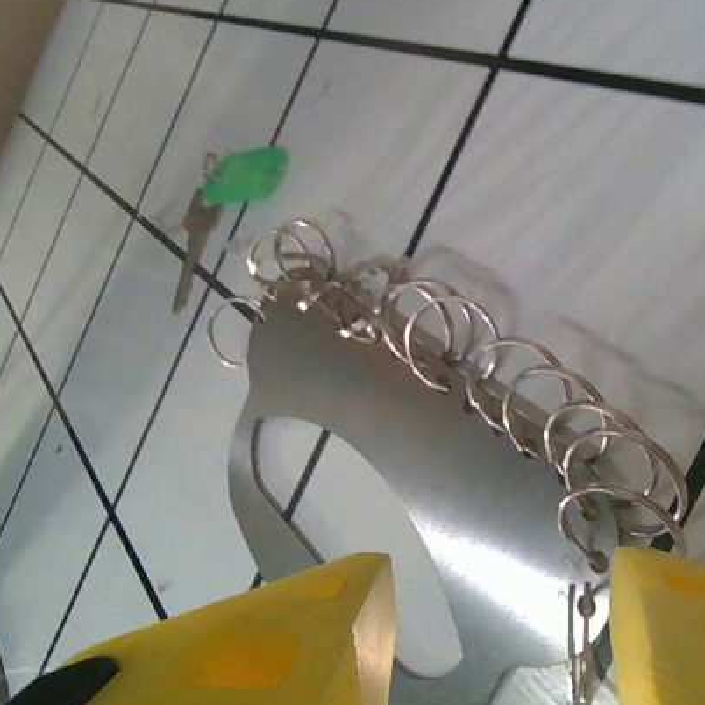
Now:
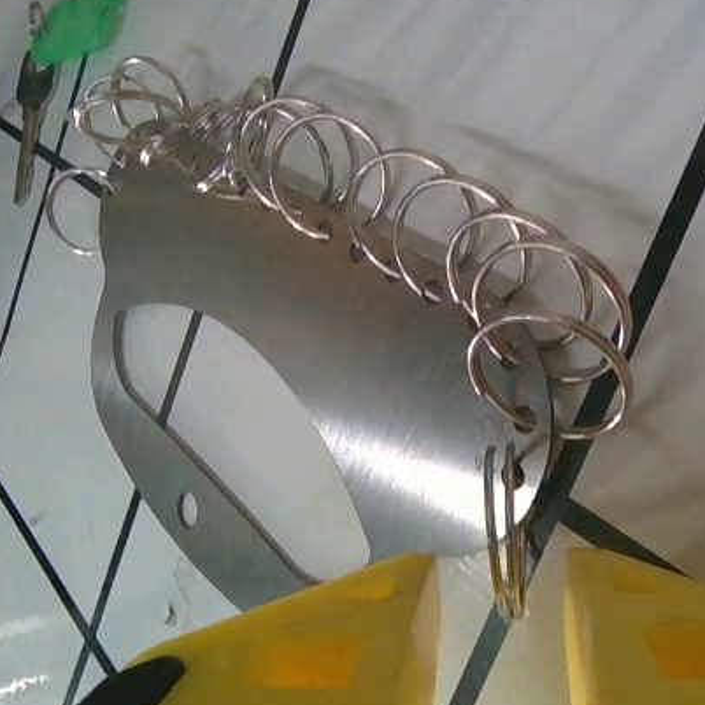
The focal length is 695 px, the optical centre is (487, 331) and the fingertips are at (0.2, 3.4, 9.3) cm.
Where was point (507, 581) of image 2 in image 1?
[578, 692]
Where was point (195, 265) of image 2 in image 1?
[329, 393]
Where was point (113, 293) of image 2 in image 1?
[254, 403]
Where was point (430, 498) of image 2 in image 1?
[516, 616]
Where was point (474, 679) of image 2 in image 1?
out of view
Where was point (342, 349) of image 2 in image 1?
[451, 483]
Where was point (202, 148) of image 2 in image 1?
[344, 297]
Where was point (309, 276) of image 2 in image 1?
[427, 418]
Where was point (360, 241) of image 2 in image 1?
[473, 399]
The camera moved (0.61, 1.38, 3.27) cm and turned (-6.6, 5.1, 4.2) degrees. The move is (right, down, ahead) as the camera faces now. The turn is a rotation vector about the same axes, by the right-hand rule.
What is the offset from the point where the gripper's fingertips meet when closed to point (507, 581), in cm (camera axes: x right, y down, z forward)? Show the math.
Same point in image 1: (578, 692)
Lens distortion: small
With the camera's turn undone = (578, 692) rotated by (6.6, -5.1, -4.2) degrees = (534, 588)
Disparity in x = 534 - 507 = 27 px
Pixels from centre = 534 - 487 = 47 px
Depth = (focal length × move right - pixels from centre × move ahead) / disparity = (695 × 0.61 - 47 × 3.27) / 27 = (423.95 - 153.69) / 27 = 270.26 / 27 = 10.0 cm
Right of the camera = (x - centre x) × depth / focal length = (507 - 487) × 10.0 / 695 = 0.3 cm
Down from the camera = (y - centre y) × depth / focal length = (581 - 331) × 10.0 / 695 = 3.6 cm
From the fingertips = (right, down, depth) - fingertips = (0.3, 3.6, 10.0) - (0.2, 3.4, 9.3) = (0.1, 0.2, 0.7) cm
Between the fingers? maybe
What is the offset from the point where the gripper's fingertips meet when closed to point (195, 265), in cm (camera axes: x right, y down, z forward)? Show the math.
Same point in image 1: (329, 393)
Lens distortion: small
With the camera's turn undone = (329, 393) rotated by (6.6, -5.1, -4.2) degrees = (265, 327)
Disparity in x = 265 - 195 = 70 px
Pixels from centre = 265 - 487 = -222 px
Depth = (focal length × move right - pixels from centre × move ahead) / disparity = (695 × 0.61 - (-222) × 3.27) / 70 = (423.95 - (-725.94)) / 70 = 1149.89 / 70 = 16.4 cm
Right of the camera = (x - centre x) × depth / focal length = (195 - 487) × 16.4 / 695 = -6.9 cm
Down from the camera = (y - centre y) × depth / focal length = (265 - 331) × 16.4 / 695 = -1.6 cm
From the fingertips = (right, down, depth) - fingertips = (-6.9, -1.6, 16.4) - (0.2, 3.4, 9.3) = (-7.1, -5.0, 7.1) cm
Between the fingers? no
